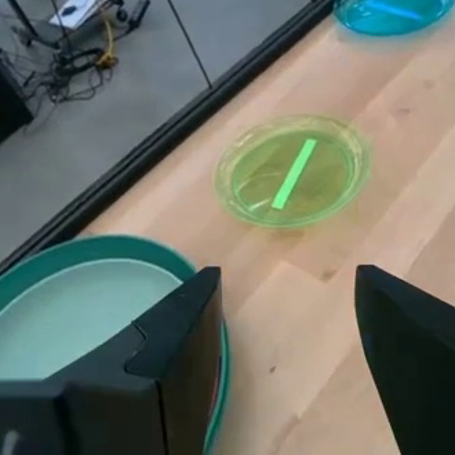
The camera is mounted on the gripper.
(1) Now find how far the teal plate seen at <54, 297> is from the small translucent lime plastic plate seen at <292, 167>. Answer in m.
Solution: 0.261 m
(2) need width of the small translucent lime plastic plate seen at <292, 167>
Answer in m.
Solution: 0.159 m
(3) How far does the camera sit from the teal plate seen at <54, 297> in m?
Solution: 0.393 m
(4) So how far away from us is the small translucent lime plastic plate seen at <292, 167> in this picture in m?
Solution: 0.468 m
